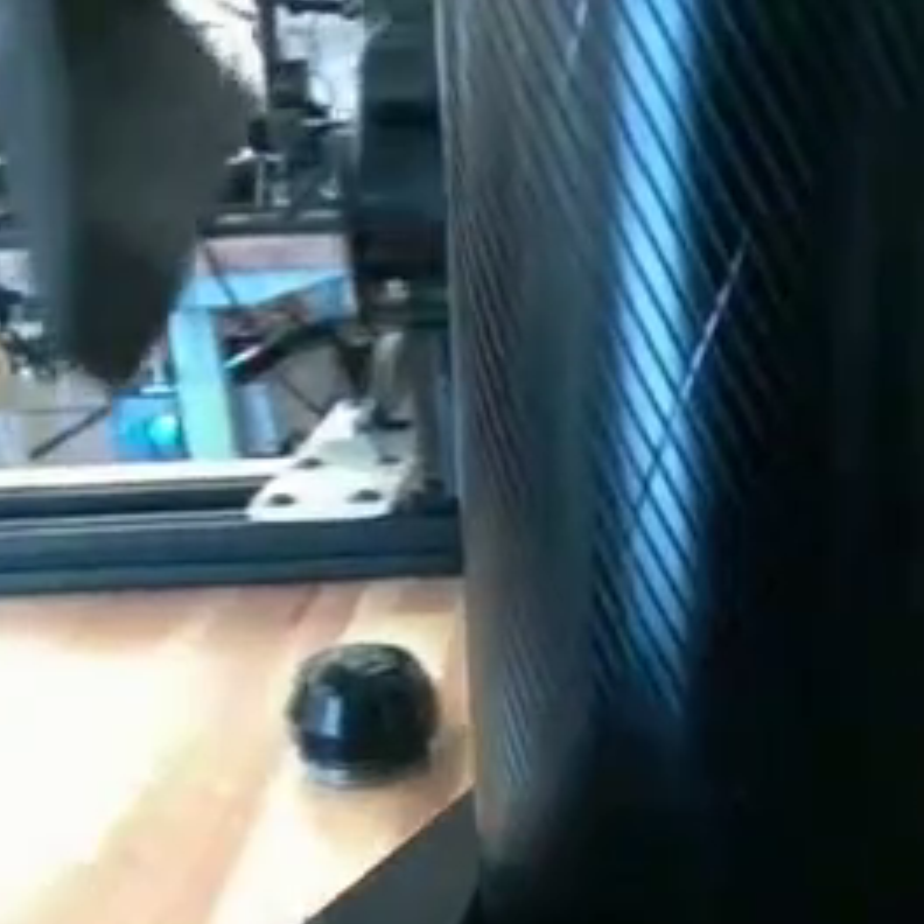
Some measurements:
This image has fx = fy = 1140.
width (the small cap at (362, 708)) = 3.5 cm.
closer one (the tube at (747, 456), the small cap at (362, 708)) = The tube.
